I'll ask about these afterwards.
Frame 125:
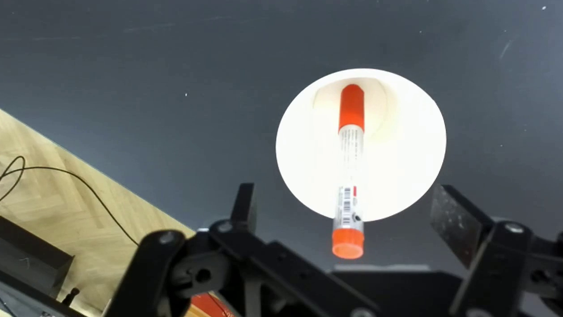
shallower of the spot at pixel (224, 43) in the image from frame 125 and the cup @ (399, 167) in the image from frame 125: the cup @ (399, 167) in the image from frame 125
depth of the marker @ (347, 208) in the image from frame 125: 18.2cm
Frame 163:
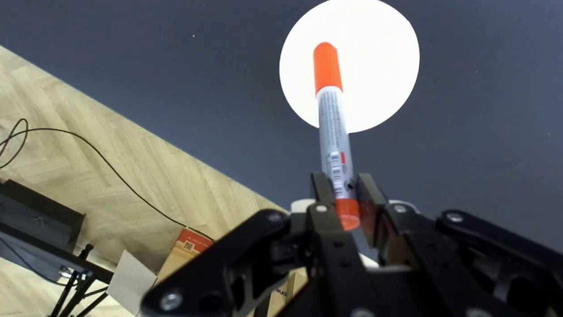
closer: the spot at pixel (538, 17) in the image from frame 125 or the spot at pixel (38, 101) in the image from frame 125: the spot at pixel (538, 17) in the image from frame 125
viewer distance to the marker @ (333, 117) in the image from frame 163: 19.0cm
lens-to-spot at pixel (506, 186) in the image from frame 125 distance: 28.5cm
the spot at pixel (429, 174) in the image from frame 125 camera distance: 18.0cm
